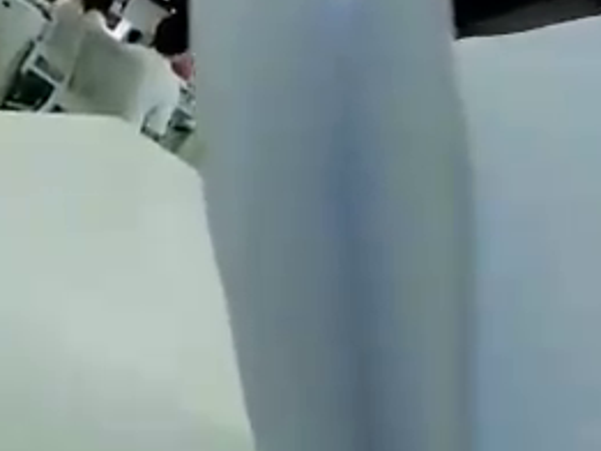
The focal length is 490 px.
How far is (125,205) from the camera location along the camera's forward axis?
43.3 centimetres

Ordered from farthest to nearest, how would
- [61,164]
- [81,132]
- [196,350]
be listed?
[81,132], [61,164], [196,350]

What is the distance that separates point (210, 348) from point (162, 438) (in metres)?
0.103

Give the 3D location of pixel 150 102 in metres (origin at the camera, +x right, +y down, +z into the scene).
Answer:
(-0.672, -0.500, 1.999)

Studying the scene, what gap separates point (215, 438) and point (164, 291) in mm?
140

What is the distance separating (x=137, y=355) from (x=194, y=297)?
0.116m

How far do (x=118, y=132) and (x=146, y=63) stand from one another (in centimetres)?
136.9

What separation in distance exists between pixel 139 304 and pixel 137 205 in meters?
0.211

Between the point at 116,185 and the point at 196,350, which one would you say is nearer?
the point at 196,350

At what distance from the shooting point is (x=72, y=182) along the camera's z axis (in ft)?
1.263

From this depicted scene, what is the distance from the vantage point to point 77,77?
78.39 inches

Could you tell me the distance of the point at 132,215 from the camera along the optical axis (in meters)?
0.422

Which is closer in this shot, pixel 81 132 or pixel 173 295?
pixel 173 295

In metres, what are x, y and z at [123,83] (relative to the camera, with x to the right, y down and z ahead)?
(-0.799, -0.567, 1.951)

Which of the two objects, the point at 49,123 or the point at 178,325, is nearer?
the point at 178,325

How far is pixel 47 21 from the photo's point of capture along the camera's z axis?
9.525 feet

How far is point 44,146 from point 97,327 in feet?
0.913

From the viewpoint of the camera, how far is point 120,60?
1941mm

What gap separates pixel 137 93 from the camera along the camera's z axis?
6.442 feet

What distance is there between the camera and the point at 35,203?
0.294m

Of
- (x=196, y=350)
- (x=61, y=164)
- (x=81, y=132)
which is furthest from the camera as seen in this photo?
(x=81, y=132)

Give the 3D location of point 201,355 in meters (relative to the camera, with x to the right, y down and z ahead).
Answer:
(-0.056, 0.070, 0.255)

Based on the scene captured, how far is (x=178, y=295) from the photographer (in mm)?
316
